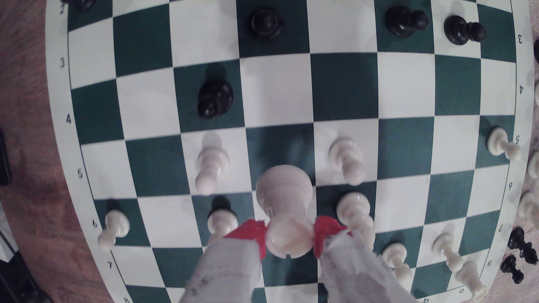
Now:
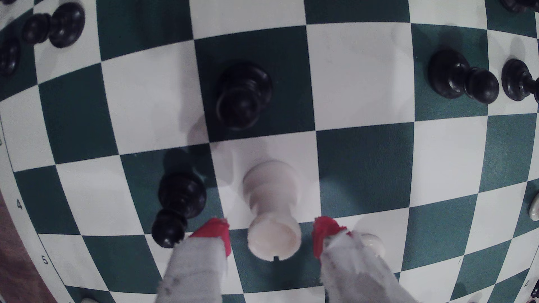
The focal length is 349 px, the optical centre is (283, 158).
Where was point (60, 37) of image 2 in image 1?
out of view
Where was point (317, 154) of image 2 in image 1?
[309, 69]
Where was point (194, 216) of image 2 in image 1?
[221, 108]
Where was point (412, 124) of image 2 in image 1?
[375, 54]
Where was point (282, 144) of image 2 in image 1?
[286, 61]
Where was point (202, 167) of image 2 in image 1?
[230, 76]
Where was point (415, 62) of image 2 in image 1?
[375, 13]
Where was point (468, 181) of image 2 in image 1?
[424, 103]
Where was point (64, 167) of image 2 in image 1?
[121, 79]
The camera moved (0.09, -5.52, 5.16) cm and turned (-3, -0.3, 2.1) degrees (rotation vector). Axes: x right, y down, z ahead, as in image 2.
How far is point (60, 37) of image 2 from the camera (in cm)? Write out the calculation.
Match in image 1: out of view, so can't triangulate
Depth ≈ 9.2 cm
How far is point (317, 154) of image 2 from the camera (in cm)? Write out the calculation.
Match in image 1: (309, 69)
Lens distortion: small
With the camera's turn undone = (309, 69) rotated by (3, 0.3, -2.1) degrees = (308, 48)
Parallax in y = 48 - 154 = -106 px
Pixels from centre = 48 - 158 = -110 px
Depth = (focal length × move down - pixels from centre × move ahead) / parallax = (349 × (-5.52) - (-110) × 5.16) / (-106) = (-1926.48 - (-567.6)) / (-106) = -1358.88 / (-106) = 12.8 cm
